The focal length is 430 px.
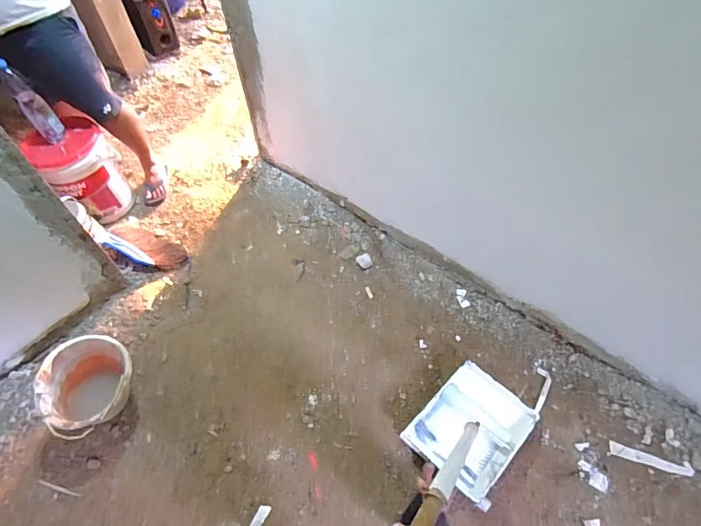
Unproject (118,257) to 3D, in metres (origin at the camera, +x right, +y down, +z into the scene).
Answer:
(-1.010, -0.023, 1.856)

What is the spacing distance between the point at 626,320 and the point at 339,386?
1.003 metres

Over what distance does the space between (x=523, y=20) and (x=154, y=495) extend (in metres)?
1.843

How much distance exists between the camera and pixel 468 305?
169.3 cm

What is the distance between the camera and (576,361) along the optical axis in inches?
59.45

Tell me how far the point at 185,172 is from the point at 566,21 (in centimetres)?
172.4

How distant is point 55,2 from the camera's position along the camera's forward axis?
1472 millimetres

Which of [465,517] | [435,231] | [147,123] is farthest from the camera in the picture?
[147,123]

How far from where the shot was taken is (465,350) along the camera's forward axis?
157.3 cm

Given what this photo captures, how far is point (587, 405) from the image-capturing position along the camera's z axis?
4.711 feet

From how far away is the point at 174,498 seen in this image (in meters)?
1.323

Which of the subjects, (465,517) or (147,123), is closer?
(465,517)

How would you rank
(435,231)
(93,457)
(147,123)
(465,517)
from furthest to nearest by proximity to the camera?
1. (147,123)
2. (435,231)
3. (93,457)
4. (465,517)

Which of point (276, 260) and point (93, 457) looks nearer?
point (93, 457)

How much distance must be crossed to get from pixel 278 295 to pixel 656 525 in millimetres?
1390

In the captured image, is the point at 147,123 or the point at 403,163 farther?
the point at 147,123

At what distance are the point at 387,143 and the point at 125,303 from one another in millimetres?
1207

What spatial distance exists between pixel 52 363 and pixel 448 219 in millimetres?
1491

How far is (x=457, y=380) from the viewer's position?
1437mm

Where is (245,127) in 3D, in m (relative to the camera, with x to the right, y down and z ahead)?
(-0.552, -0.713, 2.237)

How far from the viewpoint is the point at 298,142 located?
72.53 inches

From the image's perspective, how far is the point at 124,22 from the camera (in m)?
2.313

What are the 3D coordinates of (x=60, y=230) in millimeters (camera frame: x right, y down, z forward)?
(-955, -108, 1407)
